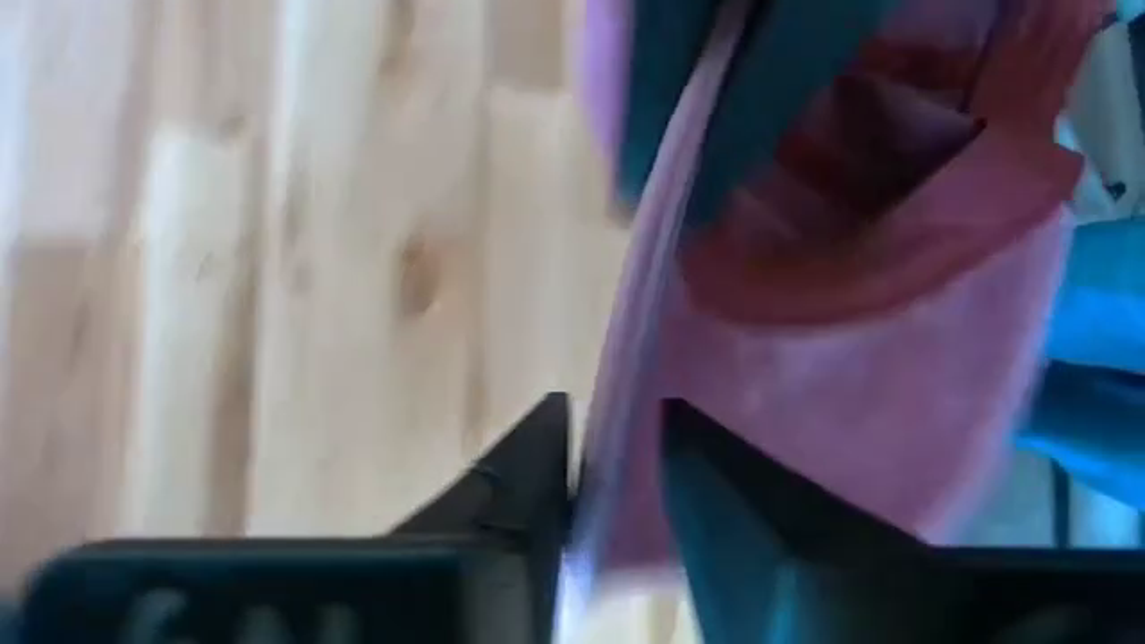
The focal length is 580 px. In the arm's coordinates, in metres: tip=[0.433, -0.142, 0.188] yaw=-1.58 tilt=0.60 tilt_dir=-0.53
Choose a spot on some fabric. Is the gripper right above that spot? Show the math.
Fabric: at (836, 322)
Where the gripper would land: (479, 423)
Error right in the image ≈ 0.055 m
Error up in the image ≈ 0.025 m
Image right, in the arm's axes = (cos(yaw), sin(yaw)) = (cos(-1.58), sin(-1.58)) = (-0.009, -1.000)
Image up, in the arm's axes = (-sin(yaw), cos(yaw)) = (1.000, -0.009)
Move = error right × image right + error up × image up = 0.055 × (-0.009, -1.000) + 0.025 × (1.000, -0.009) = (0.025, -0.055) m
Target = tip + move = (0.433, -0.142) + (0.025, -0.055) = (0.458, -0.197) m
Distance to move = √(0.025² + (-0.055)²) = 0.060 m
Lined up (within 0.02 m)? 0.060 ≥ 0.02, so no
